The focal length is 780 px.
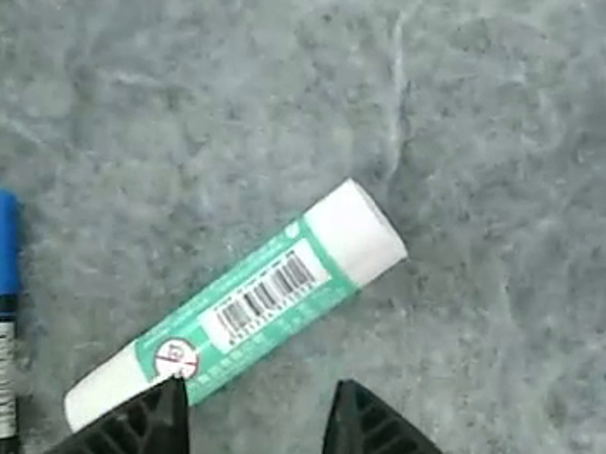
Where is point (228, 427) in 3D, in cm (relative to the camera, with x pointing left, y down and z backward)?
(1.7, 4.6, -17.7)

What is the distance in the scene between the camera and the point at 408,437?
0.116 meters

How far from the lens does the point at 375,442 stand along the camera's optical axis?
0.386ft

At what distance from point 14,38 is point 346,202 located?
100 mm

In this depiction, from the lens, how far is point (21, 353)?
0.191 meters

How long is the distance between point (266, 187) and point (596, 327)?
76 millimetres

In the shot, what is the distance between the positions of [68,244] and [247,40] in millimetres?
66

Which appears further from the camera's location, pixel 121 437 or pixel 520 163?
pixel 520 163

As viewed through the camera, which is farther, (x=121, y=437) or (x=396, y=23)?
(x=396, y=23)

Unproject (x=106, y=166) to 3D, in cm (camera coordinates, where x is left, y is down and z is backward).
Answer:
(4.8, -1.5, -18.8)

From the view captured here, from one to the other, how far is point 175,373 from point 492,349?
0.221 ft

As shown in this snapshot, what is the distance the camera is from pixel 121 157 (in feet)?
0.615

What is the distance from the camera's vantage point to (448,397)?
166 mm

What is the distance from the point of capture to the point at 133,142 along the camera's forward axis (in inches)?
7.36

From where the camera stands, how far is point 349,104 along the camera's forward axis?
0.576ft

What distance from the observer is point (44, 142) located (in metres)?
0.193

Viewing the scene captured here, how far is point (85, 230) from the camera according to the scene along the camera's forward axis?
0.618 feet

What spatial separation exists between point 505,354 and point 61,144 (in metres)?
0.116

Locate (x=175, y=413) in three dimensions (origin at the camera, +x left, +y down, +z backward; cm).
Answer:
(2.1, 3.0, -12.3)

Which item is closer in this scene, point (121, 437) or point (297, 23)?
point (121, 437)
